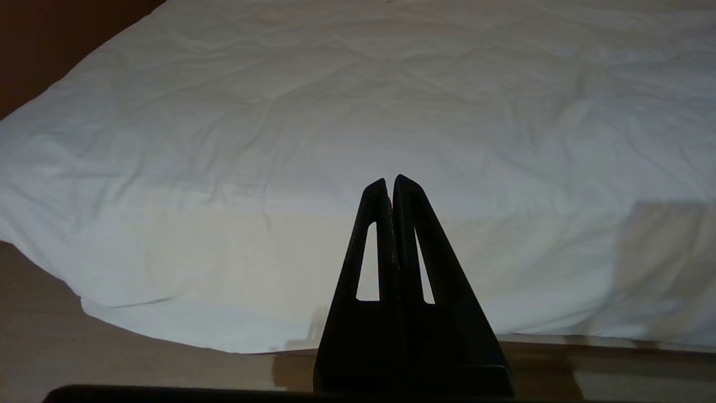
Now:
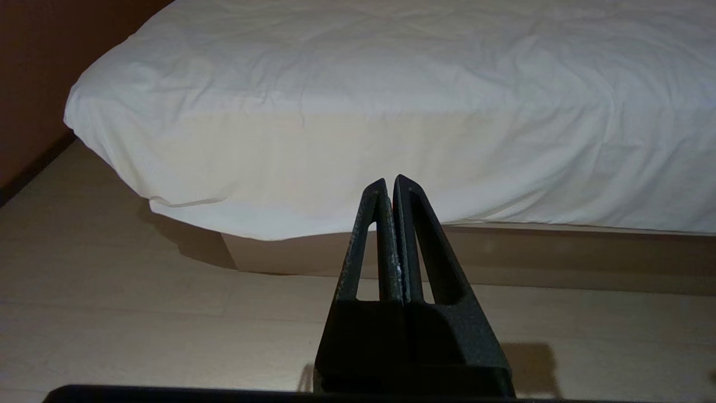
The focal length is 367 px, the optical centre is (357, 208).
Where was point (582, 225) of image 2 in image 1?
[642, 342]
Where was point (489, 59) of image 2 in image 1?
[527, 136]
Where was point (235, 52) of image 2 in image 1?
[178, 120]
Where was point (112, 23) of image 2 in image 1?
[80, 39]
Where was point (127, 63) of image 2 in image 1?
[31, 135]
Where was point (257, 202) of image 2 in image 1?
[215, 307]
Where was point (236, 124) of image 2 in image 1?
[177, 224]
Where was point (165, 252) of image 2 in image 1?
hidden
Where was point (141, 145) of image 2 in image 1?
[55, 243]
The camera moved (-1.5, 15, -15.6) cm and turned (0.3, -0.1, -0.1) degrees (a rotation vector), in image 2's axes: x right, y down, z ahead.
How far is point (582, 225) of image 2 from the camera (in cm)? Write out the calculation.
Match in image 1: (642, 342)
Lens distortion: small
With the camera's turn undone = (642, 342) rotated by (-0.3, 0.1, 0.1) degrees = (643, 345)
Shift in y = 345 − 225 = 120 px
Pixels from centre = 345 − 208 = 137 px
Depth = (focal length × move down − pixels from centre × move ahead) ÷ shift = (367 × 15 − 137 × (-15.6)) ÷ 120 = (5505 − (-2137.2)) ÷ 120 = 7642.2 ÷ 120 = 63.7 cm
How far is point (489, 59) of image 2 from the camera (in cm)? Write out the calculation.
Match in image 1: (527, 136)
Lens distortion: small
With the camera's turn undone = (527, 136) rotated by (-0.3, 0.1, 0.1) degrees = (528, 138)
Shift in y = 138 − 59 = 79 px
Pixels from centre = 138 − 208 = -70 px
Depth = (focal length × move down − pixels from centre × move ahead) ÷ shift = (367 × 15 − (-70) × (-15.6)) ÷ 79 = (5505 − 1092) ÷ 79 = 4413 ÷ 79 = 55.9 cm
